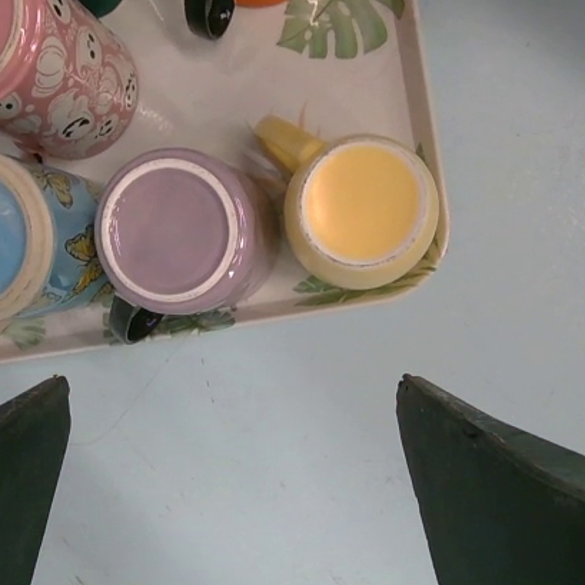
1. If the gripper needs to retreat from the yellow-green mug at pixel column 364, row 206, does it go left or right from the camera's viewpoint?
Left.
2. In the camera image, if the gripper moves a little to the right, is it moving toward or away from the yellow-green mug?
Toward.
